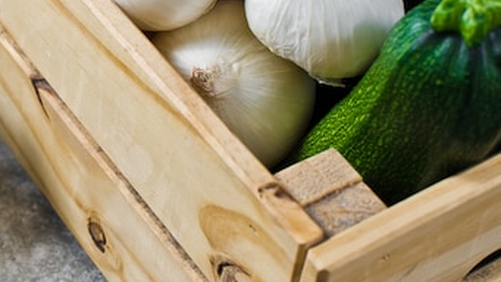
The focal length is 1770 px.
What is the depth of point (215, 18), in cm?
82.6
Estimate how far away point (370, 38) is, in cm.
77.8
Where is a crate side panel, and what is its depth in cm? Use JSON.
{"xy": [125, 99], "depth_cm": 81.6}
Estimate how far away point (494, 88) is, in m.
0.72
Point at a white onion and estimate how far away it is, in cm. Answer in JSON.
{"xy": [243, 80], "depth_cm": 80.4}
